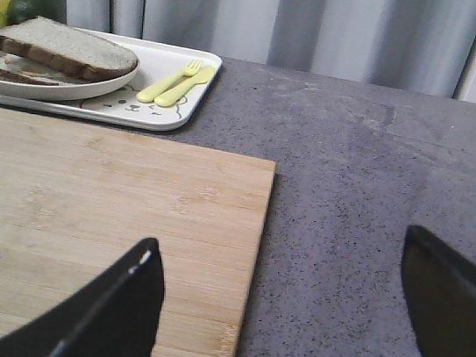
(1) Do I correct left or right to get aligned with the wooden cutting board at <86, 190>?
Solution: left
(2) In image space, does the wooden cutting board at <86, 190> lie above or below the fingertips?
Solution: above
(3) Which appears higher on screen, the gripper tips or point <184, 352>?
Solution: the gripper tips
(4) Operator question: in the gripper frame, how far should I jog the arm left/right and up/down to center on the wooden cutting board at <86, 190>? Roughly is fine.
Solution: left: 16 centimetres, down: 9 centimetres
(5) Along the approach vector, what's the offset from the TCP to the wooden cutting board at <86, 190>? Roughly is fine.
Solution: 22 centimetres
